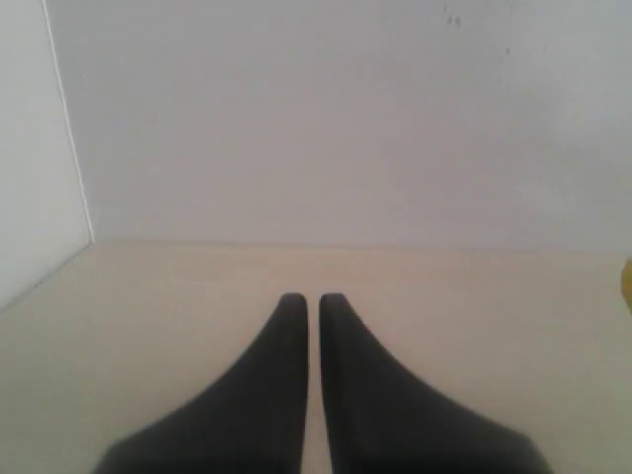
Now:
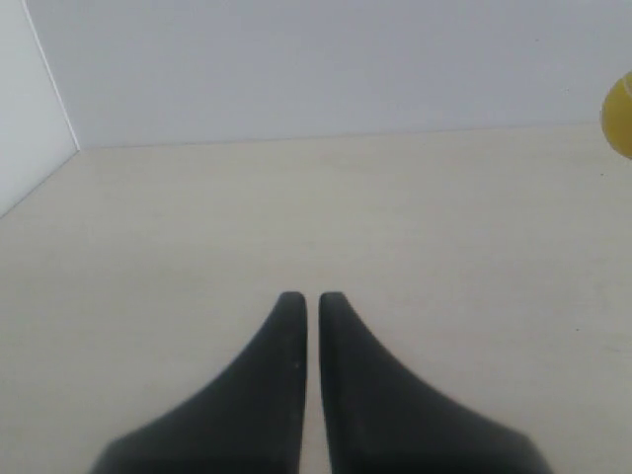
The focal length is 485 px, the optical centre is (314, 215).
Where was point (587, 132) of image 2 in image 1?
[573, 260]
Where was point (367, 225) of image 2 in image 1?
hidden
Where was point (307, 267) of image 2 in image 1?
hidden
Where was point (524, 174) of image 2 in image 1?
[514, 297]
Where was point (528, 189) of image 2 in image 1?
[518, 312]
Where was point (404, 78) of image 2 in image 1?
[403, 195]
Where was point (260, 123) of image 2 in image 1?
[264, 224]
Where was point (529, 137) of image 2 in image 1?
[519, 259]
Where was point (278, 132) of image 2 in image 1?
[281, 233]
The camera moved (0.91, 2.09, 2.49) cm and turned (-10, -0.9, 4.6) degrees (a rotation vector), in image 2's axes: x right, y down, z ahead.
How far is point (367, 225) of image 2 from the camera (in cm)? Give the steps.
Same point in image 1: hidden, so can't triangulate
Estimated depth ≈ 47.3 cm
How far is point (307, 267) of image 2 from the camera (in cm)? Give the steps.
Same point in image 1: hidden, so can't triangulate
Estimated depth ≈ 42.7 cm
